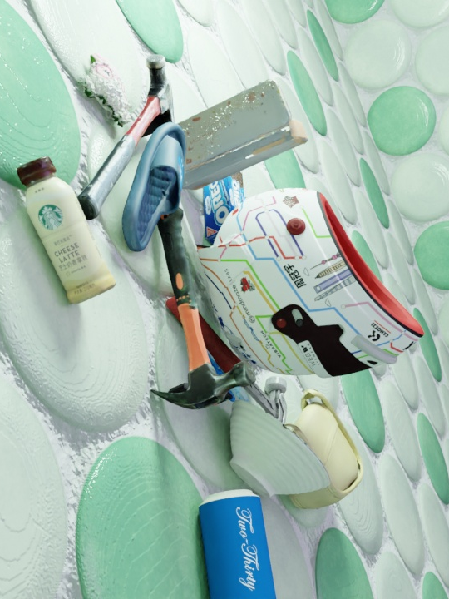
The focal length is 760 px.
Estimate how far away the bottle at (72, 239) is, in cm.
85.0
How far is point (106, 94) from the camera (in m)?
1.069
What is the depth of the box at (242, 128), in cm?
121.6
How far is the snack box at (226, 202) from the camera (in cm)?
132.7
